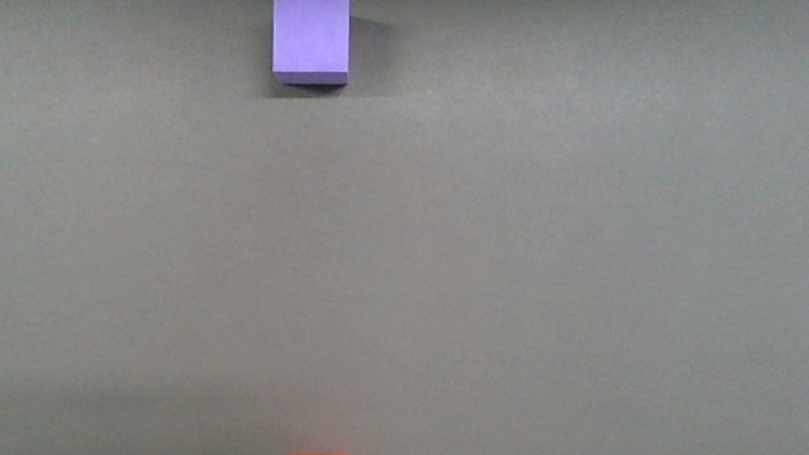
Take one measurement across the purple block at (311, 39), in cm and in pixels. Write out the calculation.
Physical span ~ 6.1 cm
Opposite edges: (274, 39), (348, 39)
Span in the image = 348 - 274 = 74 px
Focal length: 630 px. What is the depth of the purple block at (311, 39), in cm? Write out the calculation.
Depth = focal length * physical span / span in the image = 630 * 6.1 / 74 = 51.9 cm
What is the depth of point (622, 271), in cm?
58.5
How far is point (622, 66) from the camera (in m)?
0.556
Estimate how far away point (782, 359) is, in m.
0.590
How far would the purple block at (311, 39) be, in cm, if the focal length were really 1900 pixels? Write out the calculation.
Depth = focal length * physical span / span in the image = 1900 * 6.1 / 74 = 156.6 cm
